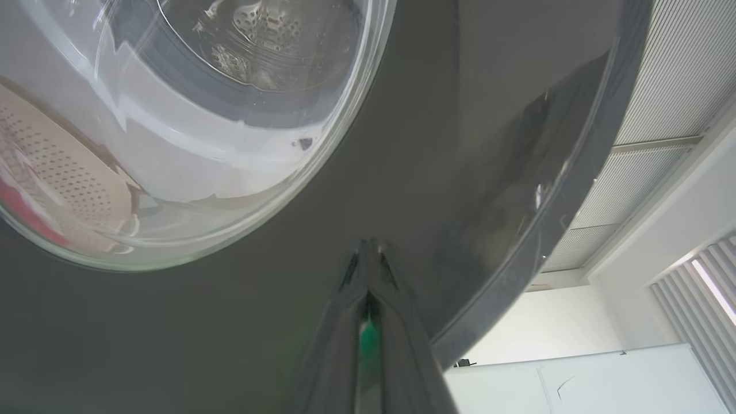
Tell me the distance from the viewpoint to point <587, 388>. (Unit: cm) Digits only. 123.5
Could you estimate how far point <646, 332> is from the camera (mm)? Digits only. 2068
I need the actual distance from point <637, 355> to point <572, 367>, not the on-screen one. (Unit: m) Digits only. 0.310
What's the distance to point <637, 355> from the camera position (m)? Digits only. 1.256
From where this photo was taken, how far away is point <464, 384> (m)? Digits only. 1.310
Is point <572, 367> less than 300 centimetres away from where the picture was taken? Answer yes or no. Yes.
